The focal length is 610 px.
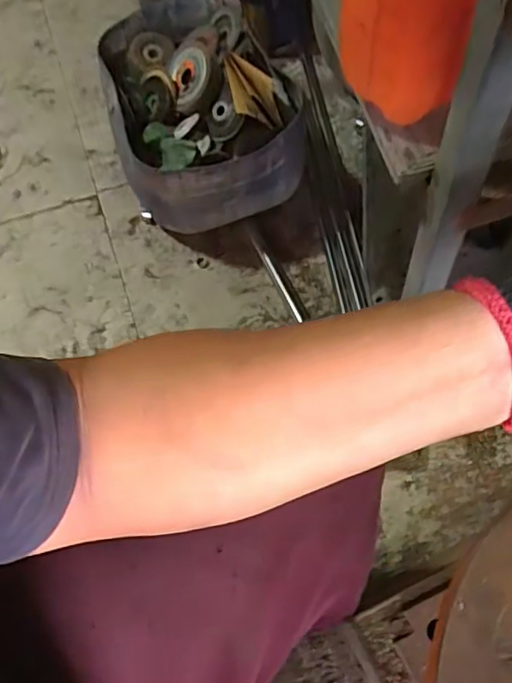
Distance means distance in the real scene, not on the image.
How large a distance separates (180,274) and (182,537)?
757mm

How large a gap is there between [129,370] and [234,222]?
754 millimetres

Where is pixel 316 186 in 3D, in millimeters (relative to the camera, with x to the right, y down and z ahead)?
(106, -263, 1092)

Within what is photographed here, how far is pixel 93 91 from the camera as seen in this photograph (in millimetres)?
1248

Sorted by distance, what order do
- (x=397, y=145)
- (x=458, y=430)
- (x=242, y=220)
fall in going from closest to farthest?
(x=458, y=430), (x=397, y=145), (x=242, y=220)

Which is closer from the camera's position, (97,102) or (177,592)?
(177,592)

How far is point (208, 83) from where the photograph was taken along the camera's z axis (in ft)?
3.174

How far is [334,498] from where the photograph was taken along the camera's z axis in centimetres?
35.1

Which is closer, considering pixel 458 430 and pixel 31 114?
pixel 458 430

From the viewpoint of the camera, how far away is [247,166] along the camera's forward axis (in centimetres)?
91.7

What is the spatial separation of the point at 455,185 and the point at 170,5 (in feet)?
2.223

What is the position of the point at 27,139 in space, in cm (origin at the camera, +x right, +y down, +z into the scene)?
(-42.0, -36.7, 121.2)

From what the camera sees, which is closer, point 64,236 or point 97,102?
point 64,236

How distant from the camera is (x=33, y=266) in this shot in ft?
3.591

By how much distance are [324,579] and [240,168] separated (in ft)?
2.208

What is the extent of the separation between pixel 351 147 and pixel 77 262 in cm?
52.2

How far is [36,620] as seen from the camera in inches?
14.19

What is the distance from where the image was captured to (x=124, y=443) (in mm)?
310

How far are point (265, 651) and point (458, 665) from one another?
130mm

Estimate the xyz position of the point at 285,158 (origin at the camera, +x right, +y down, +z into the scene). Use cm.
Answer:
(4.5, -26.6, 94.5)

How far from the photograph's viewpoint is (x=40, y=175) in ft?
3.826

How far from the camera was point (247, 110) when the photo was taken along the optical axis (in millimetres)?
949

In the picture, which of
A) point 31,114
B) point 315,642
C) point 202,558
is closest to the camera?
point 202,558
